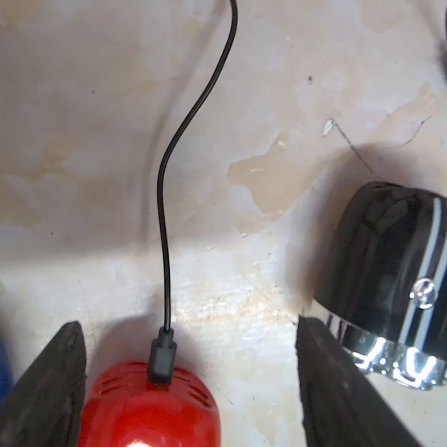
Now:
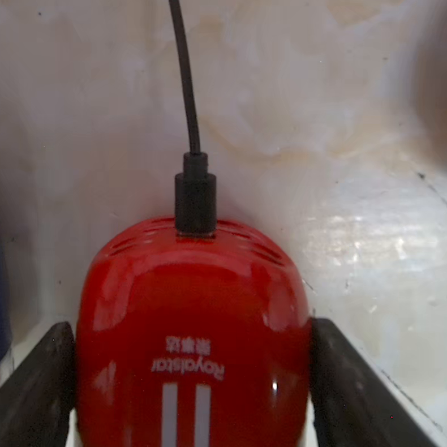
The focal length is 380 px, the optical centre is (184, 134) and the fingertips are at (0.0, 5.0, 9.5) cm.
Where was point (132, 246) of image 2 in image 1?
[115, 387]
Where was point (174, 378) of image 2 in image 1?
out of view
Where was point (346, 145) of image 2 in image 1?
[249, 308]
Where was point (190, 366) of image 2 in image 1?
out of view
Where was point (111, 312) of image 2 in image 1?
[98, 441]
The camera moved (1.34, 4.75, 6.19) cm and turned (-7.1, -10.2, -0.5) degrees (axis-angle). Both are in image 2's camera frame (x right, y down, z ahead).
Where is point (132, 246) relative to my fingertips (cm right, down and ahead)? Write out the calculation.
Same point in image 1: (115, 387)
Lens distortion: small, but non-square pixels can throw off triangulation
Estimated depth: about 8.6 cm
Right of the camera = (x - centre x) * depth / focal length = (132 - 184) * 8.6 / 380 = -1.2 cm
Down from the camera = (y - centre y) * depth / focal length = (246 - 134) * 8.6 / 380 = 2.5 cm
From the fingertips = (right, down, depth) - fingertips = (-1.2, 2.5, 8.6) - (0.0, 5.0, 9.5) = (-1.2, -2.5, -0.9) cm
Between the fingers? no
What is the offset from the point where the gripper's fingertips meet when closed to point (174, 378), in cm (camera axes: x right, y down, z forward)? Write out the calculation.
Same point in image 1: out of view, so can't triangulate
Estimated depth: about 7.5 cm
Right of the camera: about -0.2 cm
Down from the camera: about 4.5 cm
From the fingertips = (right, down, depth) - fingertips = (-0.2, 4.5, 7.5) - (0.0, 5.0, 9.5) = (-0.2, -0.5, -2.0) cm
Between the fingers? maybe
